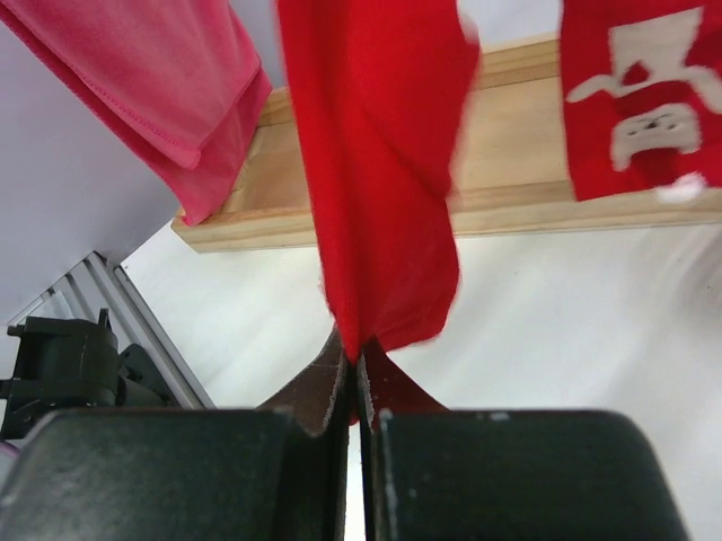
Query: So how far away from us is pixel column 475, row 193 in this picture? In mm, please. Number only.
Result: 386
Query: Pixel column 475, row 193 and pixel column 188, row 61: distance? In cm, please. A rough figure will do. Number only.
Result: 33
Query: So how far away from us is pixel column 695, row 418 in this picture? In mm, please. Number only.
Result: 288
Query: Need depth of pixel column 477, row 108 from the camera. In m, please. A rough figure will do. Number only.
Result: 0.52
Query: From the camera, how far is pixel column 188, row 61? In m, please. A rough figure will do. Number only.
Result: 0.47
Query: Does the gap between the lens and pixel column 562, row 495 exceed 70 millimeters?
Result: nope
